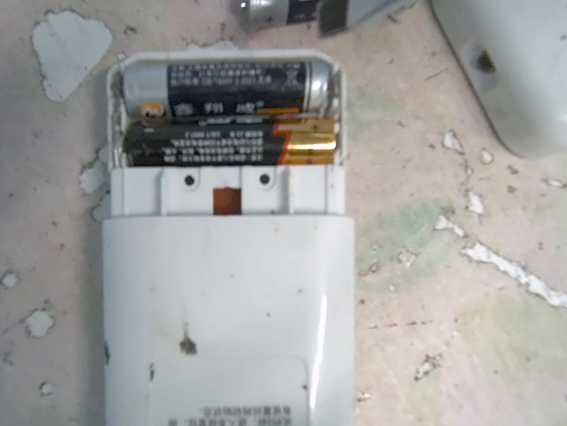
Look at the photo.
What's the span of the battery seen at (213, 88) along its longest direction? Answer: About 4.5 centimetres.
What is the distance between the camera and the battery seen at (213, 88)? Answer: The depth is 8.4 centimetres.
